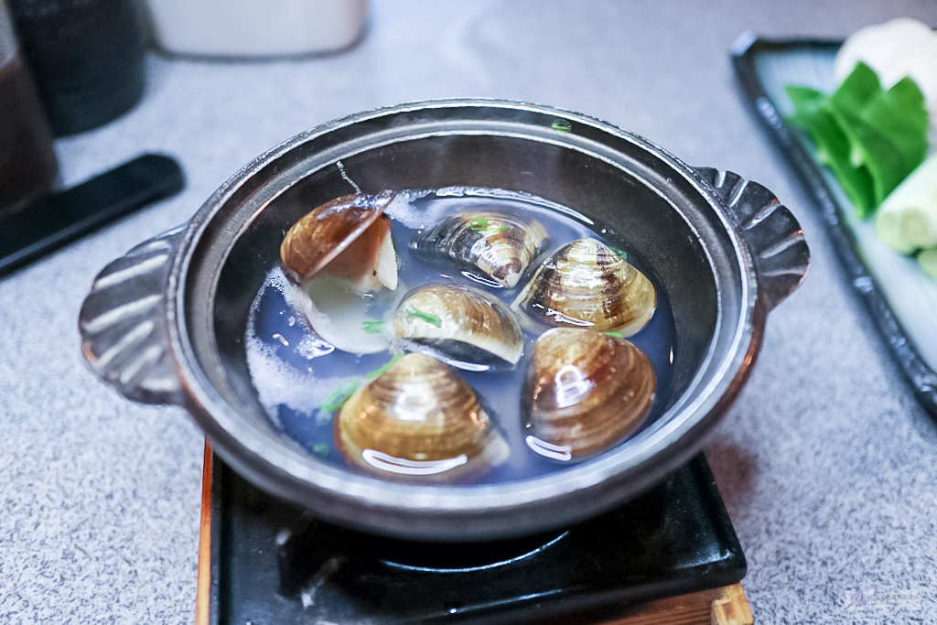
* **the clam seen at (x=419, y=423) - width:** 4 cm.
